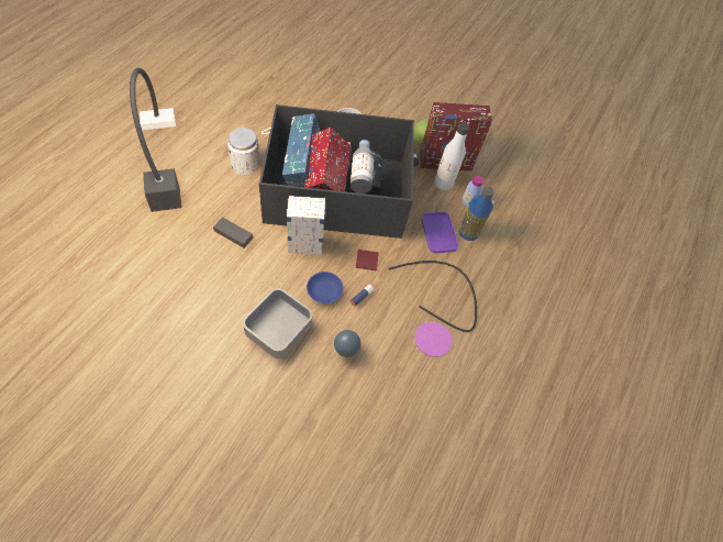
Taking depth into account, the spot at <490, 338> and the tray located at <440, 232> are 34 cm apart.
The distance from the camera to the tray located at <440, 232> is 155 cm.
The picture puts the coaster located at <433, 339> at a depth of 137 cm.
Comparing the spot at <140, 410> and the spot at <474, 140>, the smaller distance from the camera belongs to the spot at <140, 410>.
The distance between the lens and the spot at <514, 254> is 154 cm.
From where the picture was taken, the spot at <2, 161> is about 152 cm away.
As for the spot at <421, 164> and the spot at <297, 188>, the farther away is the spot at <421, 164>.
